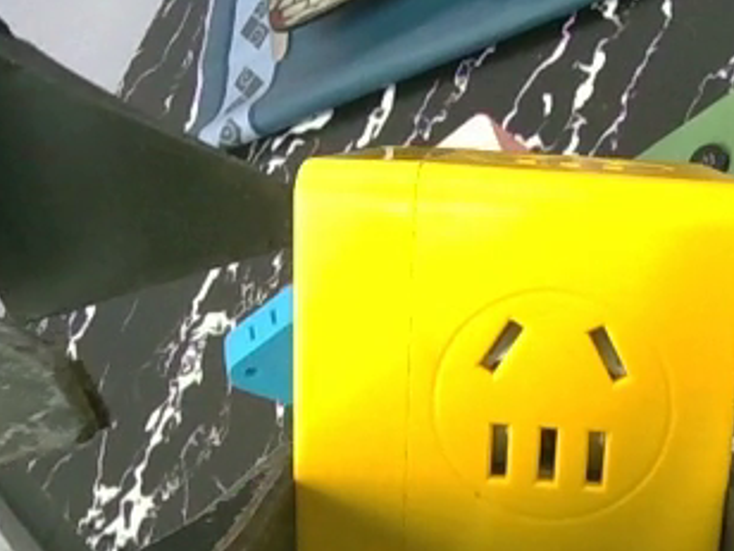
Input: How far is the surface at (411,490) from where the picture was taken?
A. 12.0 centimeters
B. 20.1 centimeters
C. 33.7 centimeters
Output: A.
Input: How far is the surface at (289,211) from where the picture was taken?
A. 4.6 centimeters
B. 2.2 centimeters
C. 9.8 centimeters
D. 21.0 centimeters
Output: D.
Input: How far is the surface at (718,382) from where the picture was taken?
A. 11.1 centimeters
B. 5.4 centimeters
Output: A.
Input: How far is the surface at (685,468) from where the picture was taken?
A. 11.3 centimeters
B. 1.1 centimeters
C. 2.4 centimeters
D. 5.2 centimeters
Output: A.
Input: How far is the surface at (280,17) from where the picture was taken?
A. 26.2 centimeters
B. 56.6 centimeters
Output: B.
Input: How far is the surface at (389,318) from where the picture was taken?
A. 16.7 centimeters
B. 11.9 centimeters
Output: B.
